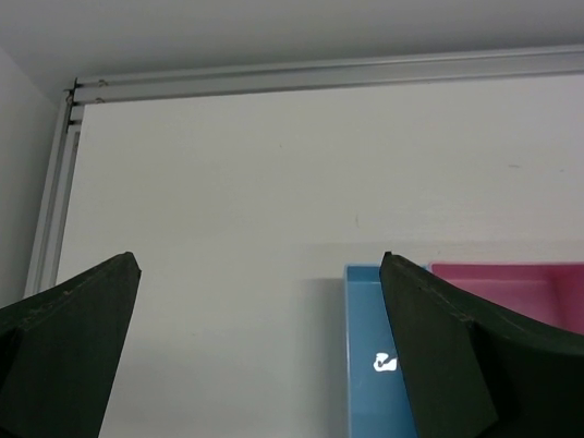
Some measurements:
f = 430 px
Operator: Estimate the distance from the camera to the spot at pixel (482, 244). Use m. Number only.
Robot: 0.460
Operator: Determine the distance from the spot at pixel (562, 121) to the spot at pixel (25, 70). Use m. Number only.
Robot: 0.706
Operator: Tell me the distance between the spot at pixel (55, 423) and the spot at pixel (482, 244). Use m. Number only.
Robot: 0.447
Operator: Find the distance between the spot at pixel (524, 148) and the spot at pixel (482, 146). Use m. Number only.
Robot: 0.048
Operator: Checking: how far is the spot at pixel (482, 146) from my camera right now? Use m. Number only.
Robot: 0.500
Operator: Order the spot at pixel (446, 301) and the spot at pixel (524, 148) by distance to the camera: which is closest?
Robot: spot at pixel (446, 301)
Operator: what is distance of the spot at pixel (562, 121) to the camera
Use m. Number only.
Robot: 0.507
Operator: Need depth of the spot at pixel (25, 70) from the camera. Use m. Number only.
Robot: 0.581
